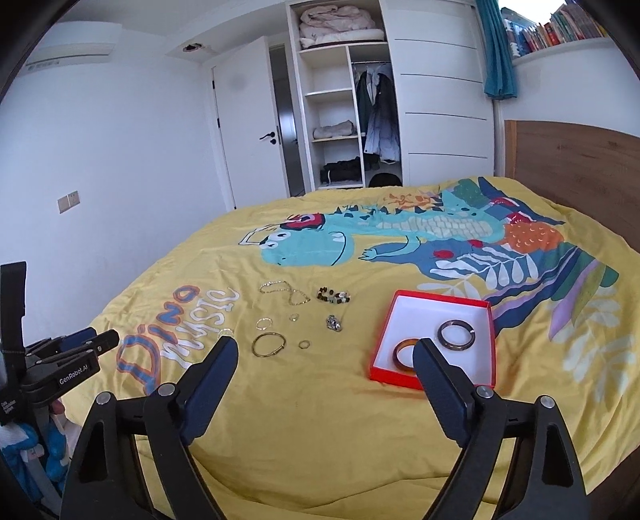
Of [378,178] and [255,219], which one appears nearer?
[255,219]

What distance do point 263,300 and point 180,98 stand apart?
232.7cm

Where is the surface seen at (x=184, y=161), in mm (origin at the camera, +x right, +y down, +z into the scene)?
(-1306, -1039, 1847)

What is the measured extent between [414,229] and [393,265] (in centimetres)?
25.5

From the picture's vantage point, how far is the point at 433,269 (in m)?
0.606

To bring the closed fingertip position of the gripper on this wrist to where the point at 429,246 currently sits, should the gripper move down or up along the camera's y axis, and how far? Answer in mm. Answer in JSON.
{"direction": "up", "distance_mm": 120}

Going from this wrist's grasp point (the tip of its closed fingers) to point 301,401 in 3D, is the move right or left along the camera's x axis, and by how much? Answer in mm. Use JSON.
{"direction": "left", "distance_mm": 39}

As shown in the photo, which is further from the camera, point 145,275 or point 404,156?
point 404,156

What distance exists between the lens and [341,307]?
54.1 cm

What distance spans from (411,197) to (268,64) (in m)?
1.682

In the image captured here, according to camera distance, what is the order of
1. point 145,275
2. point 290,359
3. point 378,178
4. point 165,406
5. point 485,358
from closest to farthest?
point 165,406
point 485,358
point 290,359
point 145,275
point 378,178

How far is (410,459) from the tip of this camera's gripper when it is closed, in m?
0.258

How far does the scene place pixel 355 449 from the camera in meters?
0.266

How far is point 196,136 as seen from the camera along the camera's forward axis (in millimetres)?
1936

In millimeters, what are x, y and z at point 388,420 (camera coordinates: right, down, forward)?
(88, 207, 296)

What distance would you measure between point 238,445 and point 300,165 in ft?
7.329

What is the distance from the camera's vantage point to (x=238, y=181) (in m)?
2.328

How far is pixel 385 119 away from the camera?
1459 millimetres

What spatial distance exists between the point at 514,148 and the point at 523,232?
91.4 cm

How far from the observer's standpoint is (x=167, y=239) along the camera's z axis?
5.725 ft

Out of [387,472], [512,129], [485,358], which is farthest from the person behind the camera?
[512,129]

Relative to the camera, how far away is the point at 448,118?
130.9 cm

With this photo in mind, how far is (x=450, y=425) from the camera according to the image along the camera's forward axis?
6.9cm

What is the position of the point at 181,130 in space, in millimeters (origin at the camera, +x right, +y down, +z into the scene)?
(-1337, -1325, 1726)

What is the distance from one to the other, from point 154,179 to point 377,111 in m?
1.793

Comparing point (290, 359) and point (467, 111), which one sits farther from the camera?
point (467, 111)

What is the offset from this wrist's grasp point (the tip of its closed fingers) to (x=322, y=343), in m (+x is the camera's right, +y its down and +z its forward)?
(-0.007, 0.096, 0.327)
